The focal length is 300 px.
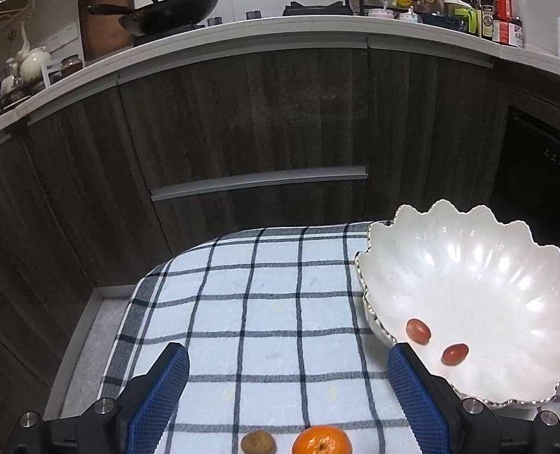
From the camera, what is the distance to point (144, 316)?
323 mm

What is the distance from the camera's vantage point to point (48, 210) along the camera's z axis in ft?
2.438

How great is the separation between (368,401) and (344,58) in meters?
0.658

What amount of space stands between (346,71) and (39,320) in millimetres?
1066

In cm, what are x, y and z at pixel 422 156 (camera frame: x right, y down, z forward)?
(38.0, -20.2, 72.2)

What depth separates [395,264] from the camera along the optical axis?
33.3cm

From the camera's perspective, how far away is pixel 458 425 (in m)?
0.055

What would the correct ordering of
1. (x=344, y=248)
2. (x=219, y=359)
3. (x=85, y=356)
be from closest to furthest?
1. (x=219, y=359)
2. (x=344, y=248)
3. (x=85, y=356)

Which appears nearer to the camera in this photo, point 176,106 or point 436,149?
point 176,106

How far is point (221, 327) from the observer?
30.6 centimetres

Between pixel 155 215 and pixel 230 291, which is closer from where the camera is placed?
pixel 230 291

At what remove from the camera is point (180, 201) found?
2.583 feet

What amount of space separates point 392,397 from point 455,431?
203mm

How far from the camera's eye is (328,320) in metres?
0.304

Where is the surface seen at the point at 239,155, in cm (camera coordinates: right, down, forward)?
(-10.2, -18.1, 72.4)

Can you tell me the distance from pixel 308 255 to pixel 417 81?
0.544 metres

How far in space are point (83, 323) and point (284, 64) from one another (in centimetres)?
103.5

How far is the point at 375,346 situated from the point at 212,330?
0.175 meters

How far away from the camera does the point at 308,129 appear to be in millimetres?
691

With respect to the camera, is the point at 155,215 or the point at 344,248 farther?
the point at 155,215

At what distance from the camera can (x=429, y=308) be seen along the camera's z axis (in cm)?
29.5

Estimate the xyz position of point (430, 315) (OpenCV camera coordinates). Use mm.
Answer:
(166, 94, 286)

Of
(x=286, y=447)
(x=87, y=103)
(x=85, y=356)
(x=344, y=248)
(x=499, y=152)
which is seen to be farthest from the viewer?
(x=85, y=356)
